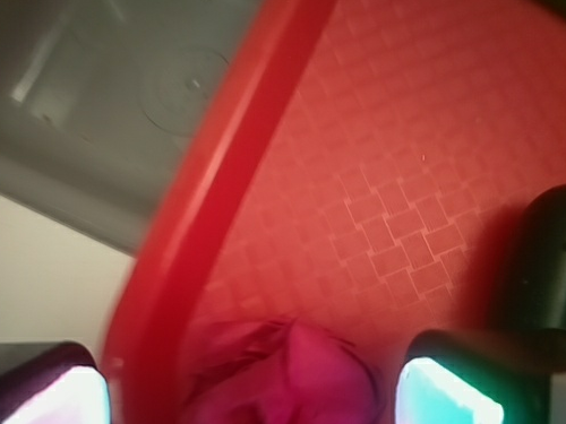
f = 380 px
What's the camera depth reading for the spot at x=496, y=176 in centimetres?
I'd say 12 centimeters.

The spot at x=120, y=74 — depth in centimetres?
The camera is 13 centimeters from the spot at x=120, y=74.

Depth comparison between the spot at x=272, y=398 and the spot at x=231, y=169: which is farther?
The spot at x=231, y=169 is the farther one.

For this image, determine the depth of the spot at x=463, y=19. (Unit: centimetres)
That's 13 centimeters.

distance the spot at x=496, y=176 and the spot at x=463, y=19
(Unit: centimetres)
It comes to 5 centimeters.

